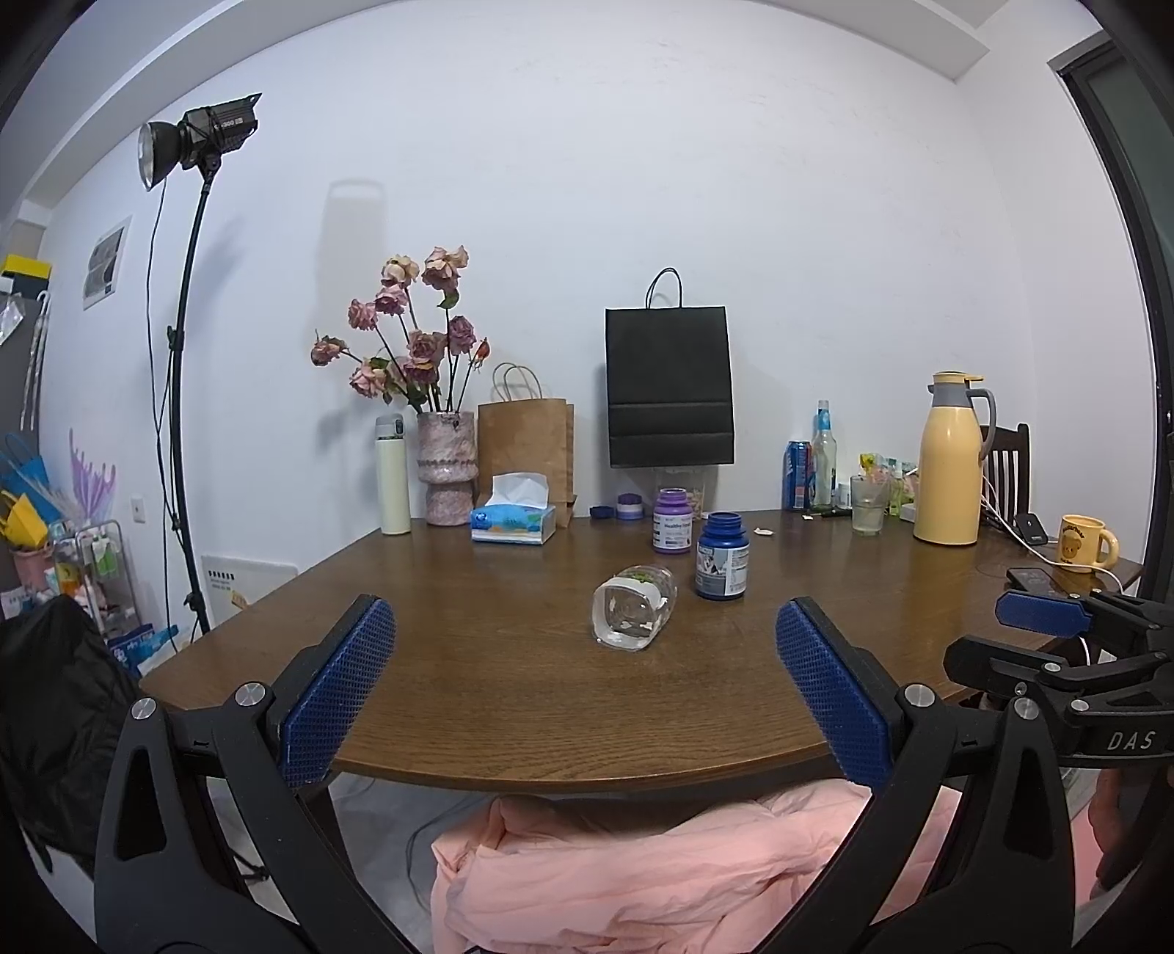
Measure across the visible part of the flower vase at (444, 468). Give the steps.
Actual size ≈ 12.4 cm
Edge pixels: (418, 468), (477, 468)
Size in the image = 477 − 418 = 59 px
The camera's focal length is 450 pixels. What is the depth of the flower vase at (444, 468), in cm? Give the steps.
Depth = focal length × actual size / size in the image = 450 × 12.4 / 59 = 94.6 cm
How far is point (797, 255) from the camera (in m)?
0.976
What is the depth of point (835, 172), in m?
0.953
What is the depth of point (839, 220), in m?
0.967
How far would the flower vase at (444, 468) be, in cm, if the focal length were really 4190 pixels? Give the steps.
Depth = focal length × actual size / size in the image = 4190 × 12.4 / 59 = 880.6 cm
